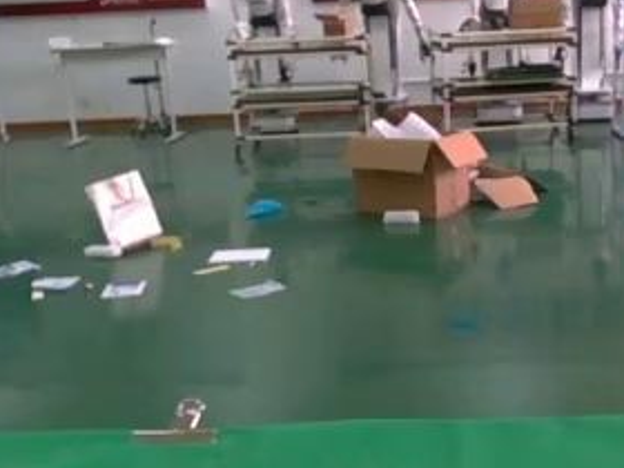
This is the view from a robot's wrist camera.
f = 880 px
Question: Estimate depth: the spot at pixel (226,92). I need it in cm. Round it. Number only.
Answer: 747

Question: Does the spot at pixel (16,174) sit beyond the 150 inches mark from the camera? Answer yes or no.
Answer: yes

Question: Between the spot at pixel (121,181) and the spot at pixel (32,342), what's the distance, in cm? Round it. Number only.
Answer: 105

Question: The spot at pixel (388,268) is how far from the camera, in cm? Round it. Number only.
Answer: 391

